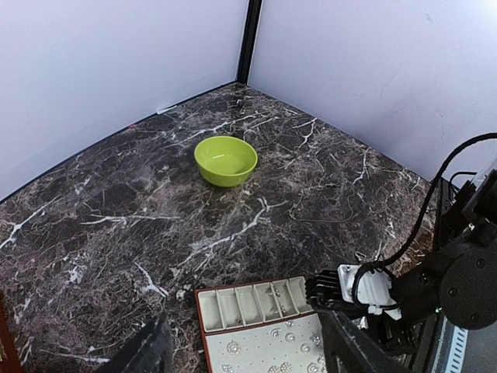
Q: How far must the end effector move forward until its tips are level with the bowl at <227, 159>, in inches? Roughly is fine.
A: 17 inches
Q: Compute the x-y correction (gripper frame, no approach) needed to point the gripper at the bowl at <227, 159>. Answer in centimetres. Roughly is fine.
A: 3 centimetres to the left, then 7 centimetres down
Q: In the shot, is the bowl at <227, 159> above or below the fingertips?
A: above
